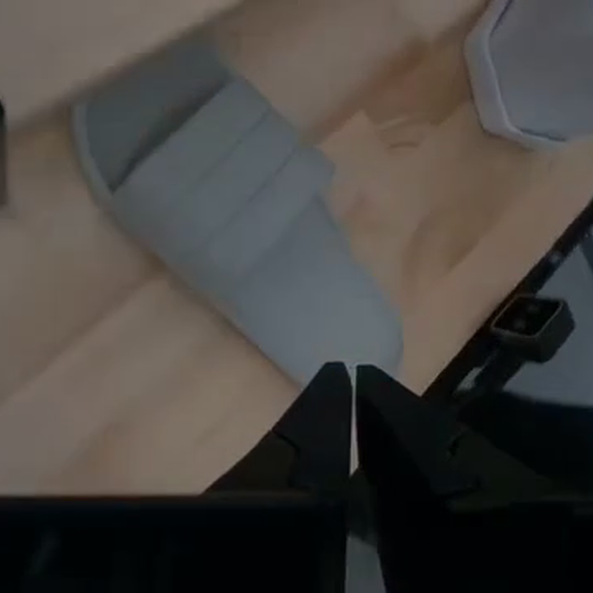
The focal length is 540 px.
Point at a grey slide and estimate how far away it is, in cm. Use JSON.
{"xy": [208, 178], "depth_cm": 27.2}
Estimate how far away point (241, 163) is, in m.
0.278
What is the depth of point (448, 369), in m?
0.418
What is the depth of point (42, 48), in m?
0.142
